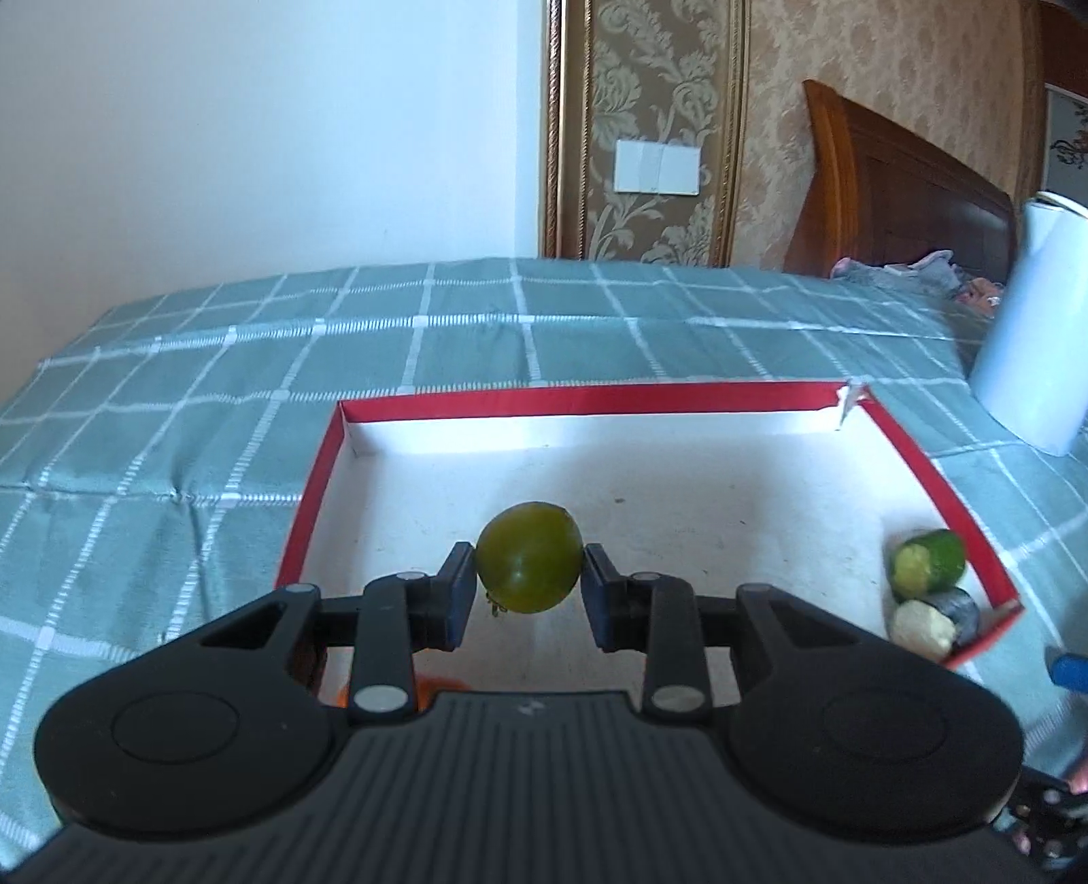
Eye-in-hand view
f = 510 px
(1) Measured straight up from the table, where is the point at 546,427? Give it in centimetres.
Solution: Its height is 1.6 centimeters.
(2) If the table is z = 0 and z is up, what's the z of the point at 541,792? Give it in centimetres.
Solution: Its height is 11.8 centimeters.
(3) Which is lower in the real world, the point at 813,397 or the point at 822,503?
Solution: The point at 822,503 is lower.
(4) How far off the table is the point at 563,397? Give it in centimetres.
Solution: Its height is 3.1 centimeters.
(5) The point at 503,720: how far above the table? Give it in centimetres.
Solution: Its height is 11.2 centimeters.
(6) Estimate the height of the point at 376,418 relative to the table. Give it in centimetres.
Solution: It's 2.5 centimeters up.
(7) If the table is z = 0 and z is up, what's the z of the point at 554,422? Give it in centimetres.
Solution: It's 1.8 centimeters up.
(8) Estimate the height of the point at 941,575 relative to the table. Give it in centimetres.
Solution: Its height is 2.7 centimeters.
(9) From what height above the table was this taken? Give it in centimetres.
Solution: It's 17.6 centimeters up.
